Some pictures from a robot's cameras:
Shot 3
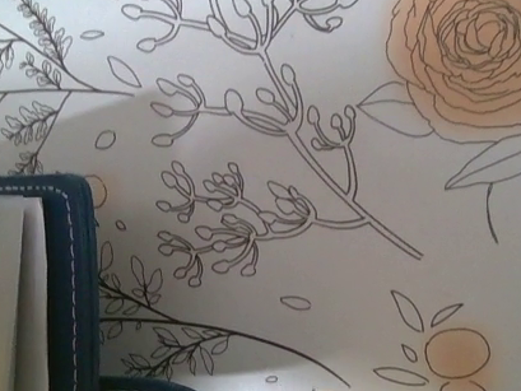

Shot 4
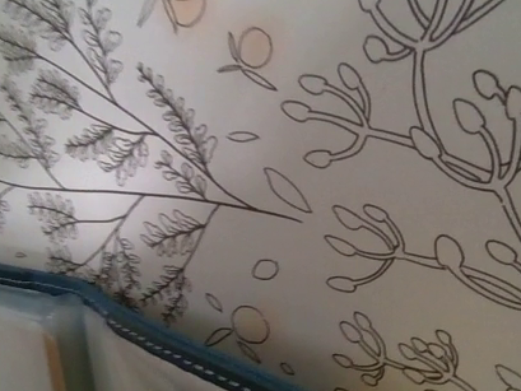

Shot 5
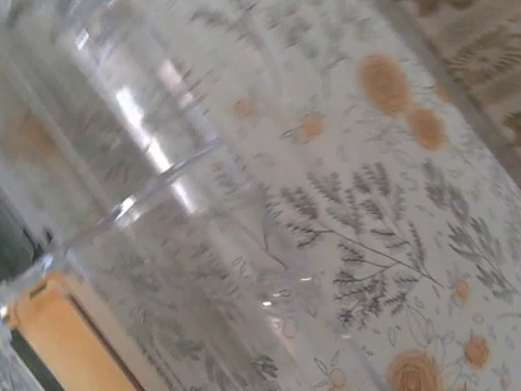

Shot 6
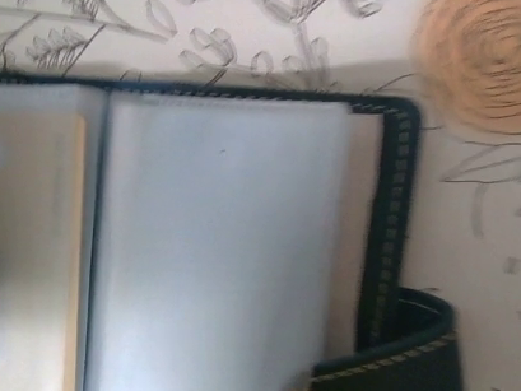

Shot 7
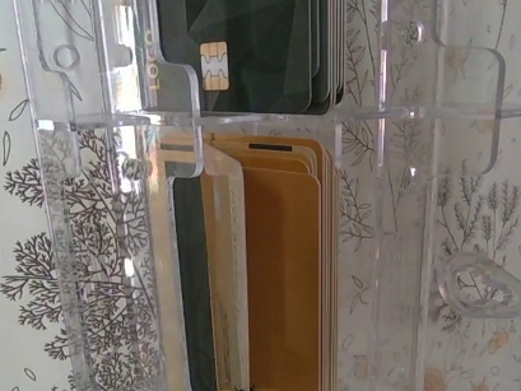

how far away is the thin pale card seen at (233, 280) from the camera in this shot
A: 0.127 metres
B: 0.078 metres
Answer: A: 0.127 metres
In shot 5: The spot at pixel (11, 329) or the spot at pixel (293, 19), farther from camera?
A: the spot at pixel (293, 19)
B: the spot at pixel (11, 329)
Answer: A: the spot at pixel (293, 19)
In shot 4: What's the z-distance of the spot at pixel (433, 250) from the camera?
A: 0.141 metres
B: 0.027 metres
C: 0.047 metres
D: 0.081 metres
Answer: D: 0.081 metres
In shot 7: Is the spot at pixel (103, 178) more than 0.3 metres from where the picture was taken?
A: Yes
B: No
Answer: B: No
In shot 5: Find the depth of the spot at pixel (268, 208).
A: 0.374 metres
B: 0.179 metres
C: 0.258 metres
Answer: C: 0.258 metres
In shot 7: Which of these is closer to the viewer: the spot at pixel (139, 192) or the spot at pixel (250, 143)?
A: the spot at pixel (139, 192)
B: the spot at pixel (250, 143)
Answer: B: the spot at pixel (250, 143)
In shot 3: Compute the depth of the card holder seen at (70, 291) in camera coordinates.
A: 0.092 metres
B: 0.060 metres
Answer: A: 0.092 metres
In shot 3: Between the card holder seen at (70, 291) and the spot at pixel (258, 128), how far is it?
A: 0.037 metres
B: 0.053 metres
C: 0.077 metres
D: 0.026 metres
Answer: B: 0.053 metres
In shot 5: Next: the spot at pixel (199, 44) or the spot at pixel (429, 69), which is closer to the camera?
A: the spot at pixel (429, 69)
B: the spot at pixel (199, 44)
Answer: B: the spot at pixel (199, 44)
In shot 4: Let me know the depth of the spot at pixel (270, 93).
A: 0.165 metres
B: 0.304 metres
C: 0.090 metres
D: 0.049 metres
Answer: C: 0.090 metres
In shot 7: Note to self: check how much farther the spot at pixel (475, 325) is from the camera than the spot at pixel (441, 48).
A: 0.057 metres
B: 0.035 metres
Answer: A: 0.057 metres
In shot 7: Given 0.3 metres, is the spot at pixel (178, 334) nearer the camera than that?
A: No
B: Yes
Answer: B: Yes
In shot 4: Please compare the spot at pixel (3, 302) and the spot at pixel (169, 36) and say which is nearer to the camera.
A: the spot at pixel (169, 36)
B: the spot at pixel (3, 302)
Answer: A: the spot at pixel (169, 36)
